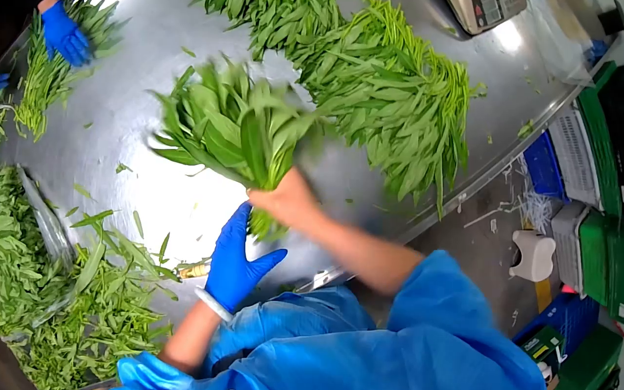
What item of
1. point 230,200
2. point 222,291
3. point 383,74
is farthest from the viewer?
point 230,200

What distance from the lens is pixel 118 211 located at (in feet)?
1.946

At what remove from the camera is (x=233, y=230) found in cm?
42.0

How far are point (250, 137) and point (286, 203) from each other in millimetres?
96

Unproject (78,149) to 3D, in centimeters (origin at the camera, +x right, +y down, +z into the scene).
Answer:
(-56.3, -11.9, 56.8)

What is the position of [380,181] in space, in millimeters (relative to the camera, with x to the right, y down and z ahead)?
(146, -28, 625)

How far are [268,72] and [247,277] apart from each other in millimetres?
430

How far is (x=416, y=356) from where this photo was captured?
21.8cm

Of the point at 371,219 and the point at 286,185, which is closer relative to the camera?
the point at 286,185

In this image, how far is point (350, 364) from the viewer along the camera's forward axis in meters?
0.247

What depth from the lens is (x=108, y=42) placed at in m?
0.540

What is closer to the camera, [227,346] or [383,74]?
[227,346]

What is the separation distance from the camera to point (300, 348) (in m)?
0.284

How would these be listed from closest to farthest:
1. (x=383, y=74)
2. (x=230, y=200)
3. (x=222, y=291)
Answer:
(x=222, y=291) → (x=383, y=74) → (x=230, y=200)

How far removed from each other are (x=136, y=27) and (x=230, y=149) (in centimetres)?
52.5

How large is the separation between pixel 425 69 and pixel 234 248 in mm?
569

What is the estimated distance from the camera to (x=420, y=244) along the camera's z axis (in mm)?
1343

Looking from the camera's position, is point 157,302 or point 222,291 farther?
point 157,302

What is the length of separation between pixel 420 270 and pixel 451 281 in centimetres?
4.6

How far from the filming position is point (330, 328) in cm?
41.2

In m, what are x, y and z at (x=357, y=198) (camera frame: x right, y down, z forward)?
(0.097, 0.007, 0.631)

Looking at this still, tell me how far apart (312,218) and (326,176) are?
0.835ft

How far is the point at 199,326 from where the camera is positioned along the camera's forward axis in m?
0.354
